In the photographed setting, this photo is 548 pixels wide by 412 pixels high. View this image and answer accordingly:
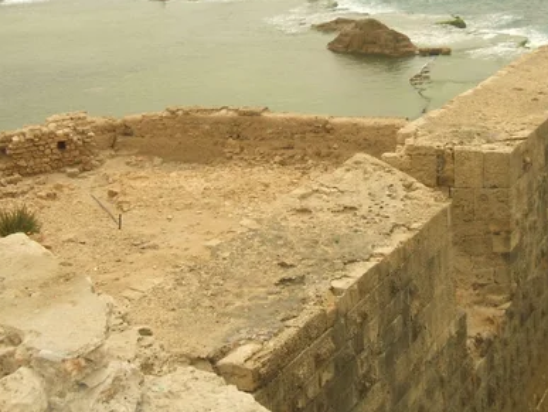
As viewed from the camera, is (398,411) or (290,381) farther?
(398,411)

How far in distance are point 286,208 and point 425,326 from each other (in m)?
1.18

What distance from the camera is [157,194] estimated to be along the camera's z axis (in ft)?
34.3

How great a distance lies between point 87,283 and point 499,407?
4553mm

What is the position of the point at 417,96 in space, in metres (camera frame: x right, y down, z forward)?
(4.32, -3.29, 27.51)

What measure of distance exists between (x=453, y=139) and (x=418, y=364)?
7.55 ft

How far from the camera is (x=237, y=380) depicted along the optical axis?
14.0 feet

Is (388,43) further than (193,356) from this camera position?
Yes

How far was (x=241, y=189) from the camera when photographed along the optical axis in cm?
1045

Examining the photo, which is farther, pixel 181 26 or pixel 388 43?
pixel 181 26

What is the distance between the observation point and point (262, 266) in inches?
208

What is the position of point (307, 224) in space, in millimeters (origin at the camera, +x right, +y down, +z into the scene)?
(216, 116, 5827)

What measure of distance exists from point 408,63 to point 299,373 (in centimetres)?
2935

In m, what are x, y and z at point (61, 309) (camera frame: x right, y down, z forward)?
(-0.89, 0.43, 3.95)

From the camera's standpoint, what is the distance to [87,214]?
33.1 feet

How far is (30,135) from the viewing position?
11.6m

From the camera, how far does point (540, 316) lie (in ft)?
27.8

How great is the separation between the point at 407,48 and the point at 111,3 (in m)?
30.9

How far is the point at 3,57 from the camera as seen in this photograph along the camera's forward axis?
3862 centimetres

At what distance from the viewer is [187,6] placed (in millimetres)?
55535

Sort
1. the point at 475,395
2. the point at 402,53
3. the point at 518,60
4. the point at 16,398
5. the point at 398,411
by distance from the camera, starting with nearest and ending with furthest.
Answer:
the point at 16,398 → the point at 398,411 → the point at 475,395 → the point at 518,60 → the point at 402,53

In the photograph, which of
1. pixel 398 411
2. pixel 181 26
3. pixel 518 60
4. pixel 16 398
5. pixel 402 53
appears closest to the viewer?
pixel 16 398

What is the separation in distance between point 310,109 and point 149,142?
47.8 feet
